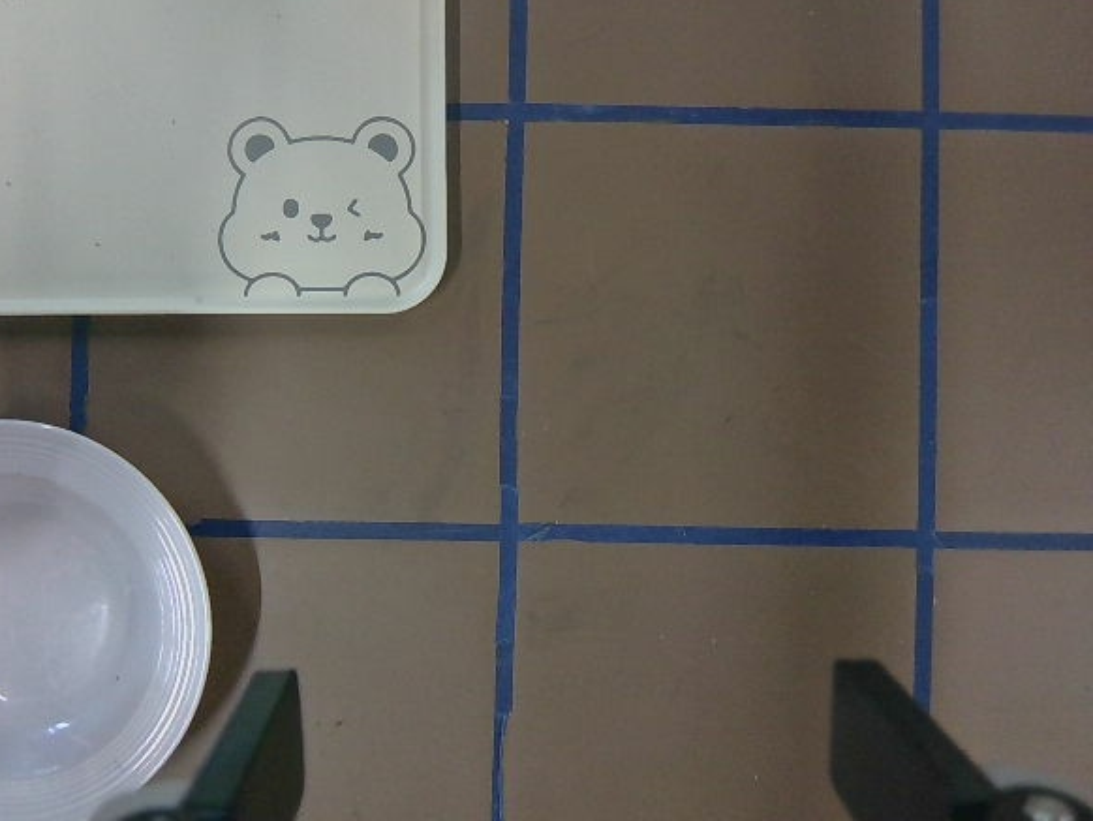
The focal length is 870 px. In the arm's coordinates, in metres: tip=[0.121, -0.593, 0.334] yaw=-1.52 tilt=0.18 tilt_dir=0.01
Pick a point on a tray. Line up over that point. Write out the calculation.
Tray: pixel (160, 115)
Where the gripper would land: (516, 509)
Error right in the picture ~ -0.198 m
Error up in the picture ~ 0.229 m
Picture right, in the arm's axes = (cos(yaw), sin(yaw)) = (cos(-1.52), sin(-1.52)) = (0.051, -0.999)
Picture up, in the arm's axes = (-sin(yaw), cos(yaw)) = (0.999, 0.051)
Move = error right * picture right + error up * picture up = -0.198 * (0.051, -0.999) + 0.229 * (0.999, 0.051) = (0.219, 0.209) m
New position = tip + move = (0.121, -0.593) + (0.219, 0.209) = (0.340, -0.384) m
Length of the move = sqrt(0.219**2 + 0.209**2) = 0.303 m
Already lined up (within 0.02 m)? 0.303 >= 0.02, so no
